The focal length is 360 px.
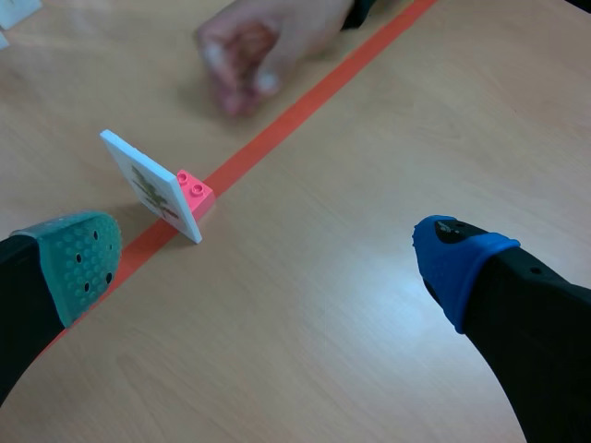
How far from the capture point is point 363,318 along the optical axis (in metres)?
0.27

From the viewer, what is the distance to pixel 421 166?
331 mm

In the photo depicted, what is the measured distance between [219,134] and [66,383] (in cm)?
22.4

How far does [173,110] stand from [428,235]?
0.978 feet

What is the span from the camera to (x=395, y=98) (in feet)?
1.19

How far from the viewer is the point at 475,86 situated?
37.7 cm

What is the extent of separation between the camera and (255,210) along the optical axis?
30.1cm

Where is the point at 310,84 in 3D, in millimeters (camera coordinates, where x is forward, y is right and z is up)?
(361, 9, 135)

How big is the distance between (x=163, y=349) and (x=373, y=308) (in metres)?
0.15

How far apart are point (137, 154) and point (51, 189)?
14.0 cm

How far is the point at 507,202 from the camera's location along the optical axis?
323 mm

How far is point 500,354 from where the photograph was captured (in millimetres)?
82

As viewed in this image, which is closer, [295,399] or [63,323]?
[63,323]

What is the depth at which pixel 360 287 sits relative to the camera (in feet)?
0.92

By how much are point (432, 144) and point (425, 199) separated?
0.202 ft

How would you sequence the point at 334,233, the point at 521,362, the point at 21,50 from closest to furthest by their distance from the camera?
the point at 521,362, the point at 334,233, the point at 21,50

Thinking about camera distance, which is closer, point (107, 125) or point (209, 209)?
point (209, 209)

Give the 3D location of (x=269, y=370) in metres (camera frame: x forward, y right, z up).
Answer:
(0.252, -0.023, -0.106)

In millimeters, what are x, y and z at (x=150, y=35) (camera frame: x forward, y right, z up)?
(371, -156, 192)

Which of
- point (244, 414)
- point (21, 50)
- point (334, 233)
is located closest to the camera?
point (244, 414)

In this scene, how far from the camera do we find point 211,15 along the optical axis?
0.39 m

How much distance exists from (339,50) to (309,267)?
242 mm

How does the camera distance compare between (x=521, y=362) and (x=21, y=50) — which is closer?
(x=521, y=362)
